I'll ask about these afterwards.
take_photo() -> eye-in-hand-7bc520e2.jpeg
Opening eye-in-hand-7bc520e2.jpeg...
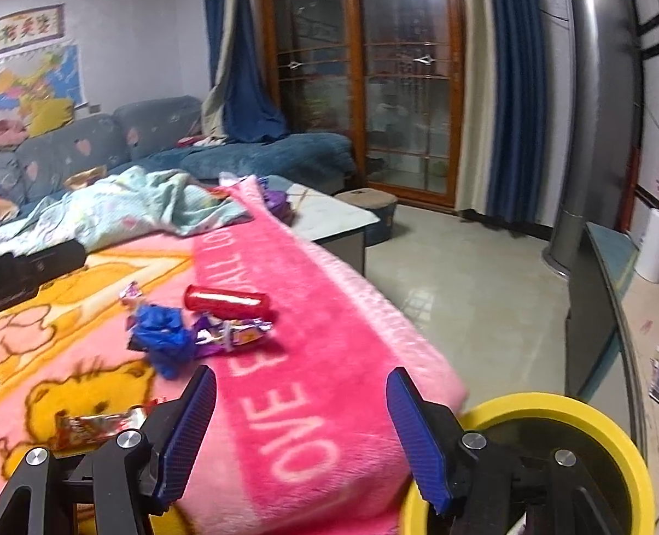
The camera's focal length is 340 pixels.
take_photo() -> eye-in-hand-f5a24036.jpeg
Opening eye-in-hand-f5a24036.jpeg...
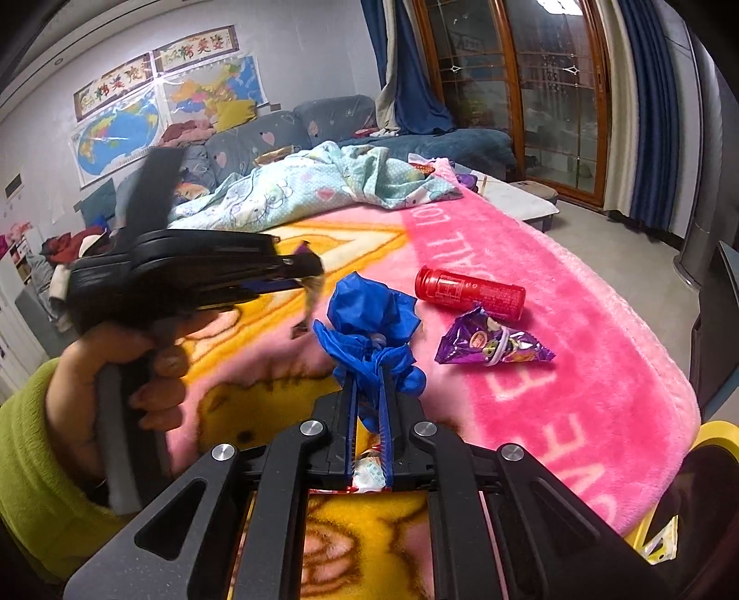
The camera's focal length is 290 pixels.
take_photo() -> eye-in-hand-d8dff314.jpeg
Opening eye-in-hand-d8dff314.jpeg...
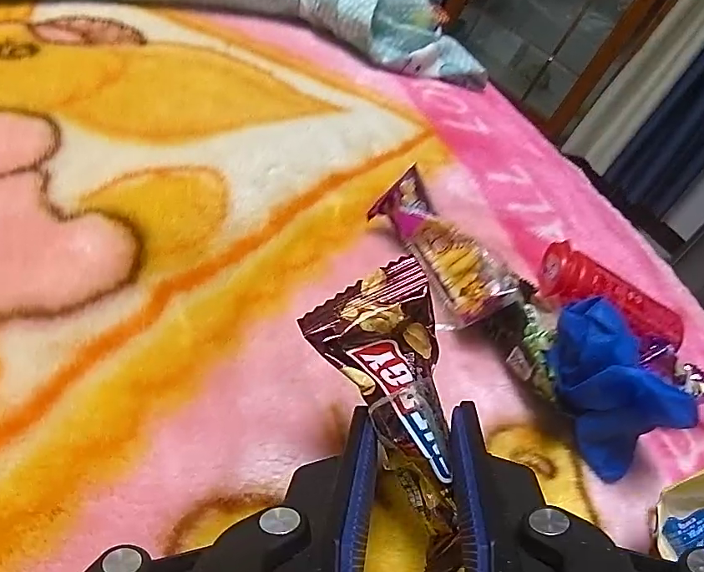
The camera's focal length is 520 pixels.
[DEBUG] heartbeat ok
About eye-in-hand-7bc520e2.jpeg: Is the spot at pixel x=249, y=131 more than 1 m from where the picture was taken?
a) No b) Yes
b) Yes
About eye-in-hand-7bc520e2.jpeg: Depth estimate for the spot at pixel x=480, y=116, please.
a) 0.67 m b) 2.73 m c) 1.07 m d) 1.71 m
d) 1.71 m
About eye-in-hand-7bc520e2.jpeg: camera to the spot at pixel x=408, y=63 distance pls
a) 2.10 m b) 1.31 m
a) 2.10 m
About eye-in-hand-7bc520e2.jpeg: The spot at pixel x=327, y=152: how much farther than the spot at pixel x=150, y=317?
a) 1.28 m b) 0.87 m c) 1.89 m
c) 1.89 m
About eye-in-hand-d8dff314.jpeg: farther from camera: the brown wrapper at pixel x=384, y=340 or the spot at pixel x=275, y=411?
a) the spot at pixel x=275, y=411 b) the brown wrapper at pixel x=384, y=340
a) the spot at pixel x=275, y=411
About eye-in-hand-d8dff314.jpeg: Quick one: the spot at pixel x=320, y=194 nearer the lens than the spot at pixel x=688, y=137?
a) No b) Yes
b) Yes
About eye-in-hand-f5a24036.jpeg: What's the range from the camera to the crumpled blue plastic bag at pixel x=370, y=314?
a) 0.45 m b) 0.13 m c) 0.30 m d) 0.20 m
b) 0.13 m
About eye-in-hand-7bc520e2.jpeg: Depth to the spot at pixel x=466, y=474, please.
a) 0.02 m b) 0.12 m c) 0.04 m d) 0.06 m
d) 0.06 m
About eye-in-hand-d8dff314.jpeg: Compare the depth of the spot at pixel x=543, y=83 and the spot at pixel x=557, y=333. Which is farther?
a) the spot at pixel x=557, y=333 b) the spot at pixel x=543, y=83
b) the spot at pixel x=543, y=83
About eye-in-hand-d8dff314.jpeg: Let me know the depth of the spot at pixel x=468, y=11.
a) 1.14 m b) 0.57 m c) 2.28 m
c) 2.28 m
